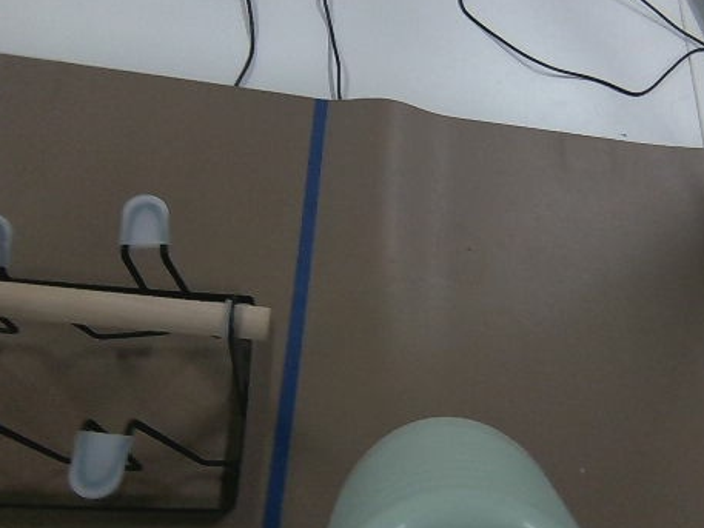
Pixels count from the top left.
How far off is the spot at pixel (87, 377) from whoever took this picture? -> About 17.8 inches from the camera.
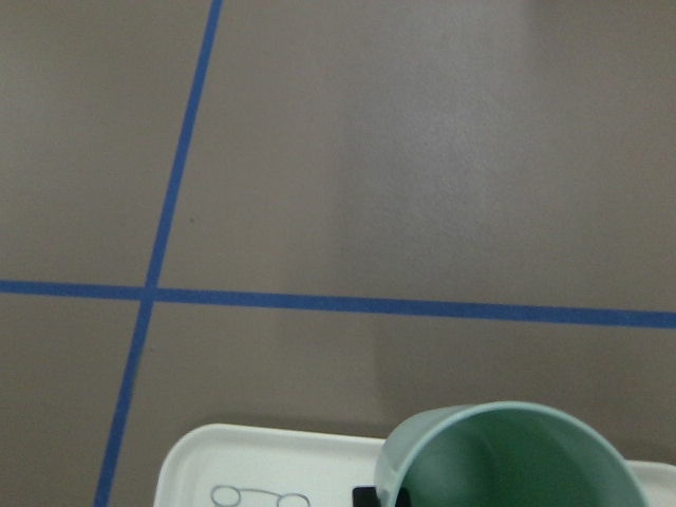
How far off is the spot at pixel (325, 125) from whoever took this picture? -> About 14.7 inches from the camera.
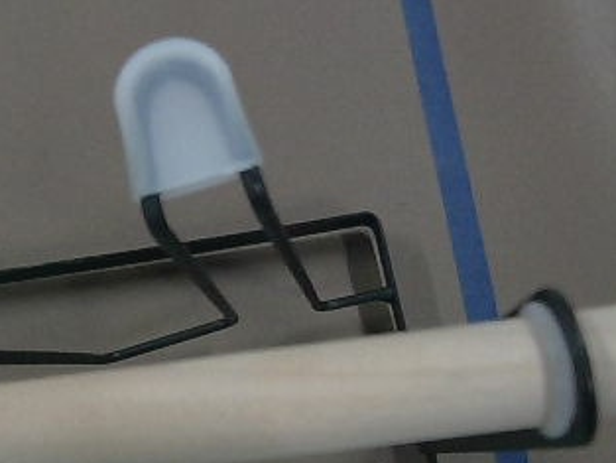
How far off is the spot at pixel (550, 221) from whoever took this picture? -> About 12.1 inches from the camera.
